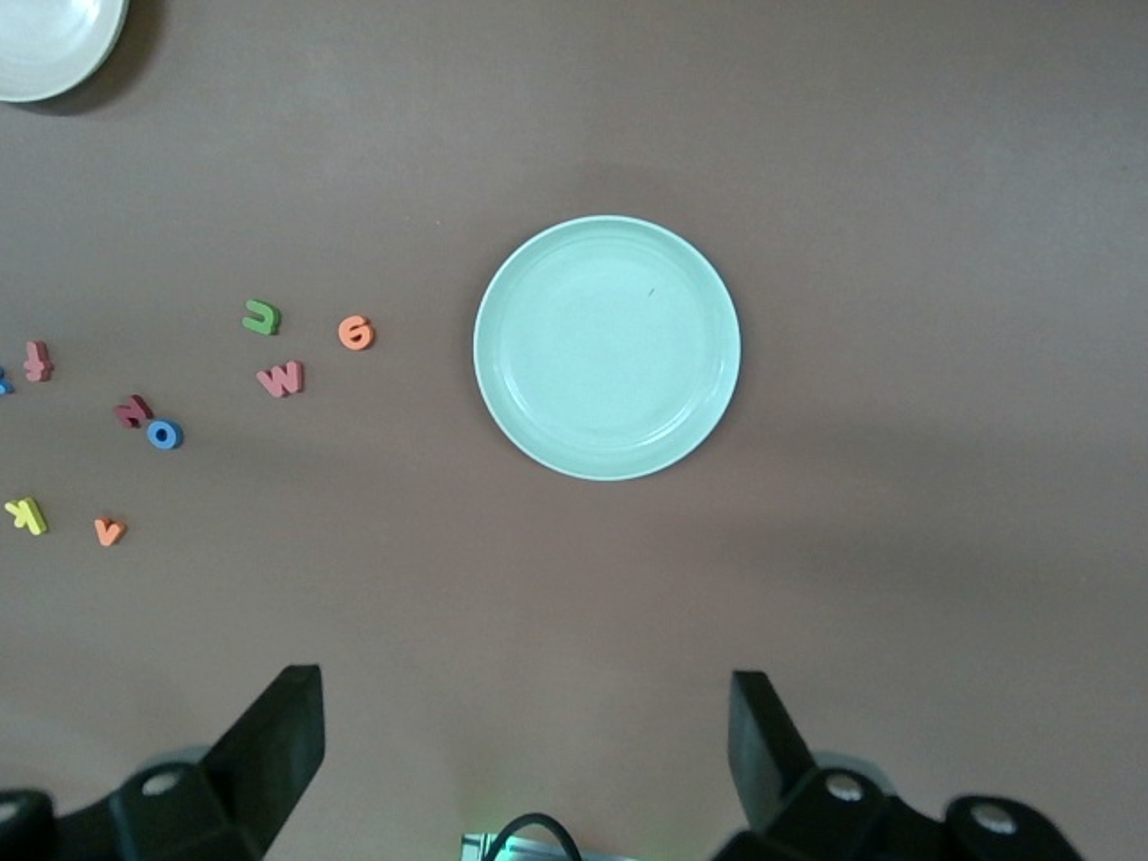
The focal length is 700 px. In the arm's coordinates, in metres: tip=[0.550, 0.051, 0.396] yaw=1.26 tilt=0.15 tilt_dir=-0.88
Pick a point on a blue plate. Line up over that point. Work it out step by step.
Blue plate: pixel (607, 341)
Going straight down, the gripper lands at: (601, 387)
Offset right in the picture ≈ 0.004 m
Offset up in the picture ≈ 0.035 m
Picture right, in the arm's axes = (cos(yaw), sin(yaw)) = (cos(1.26), sin(1.26)) = (0.306, 0.952)
Picture up, in the arm's axes = (-sin(yaw), cos(yaw)) = (-0.952, 0.306)
Move = offset right × picture right + offset up × picture up = 0.004 × (0.306, 0.952) + 0.035 × (-0.952, 0.306) = (-0.032, 0.015) m
New position = tip + move = (0.550, 0.051) + (-0.032, 0.015) = (0.518, 0.066) m
Distance to move = √((-0.032)² + 0.015²) = 0.035 m
Lined up before the move (within 0.02 m)? 0.035 ≥ 0.02, so no
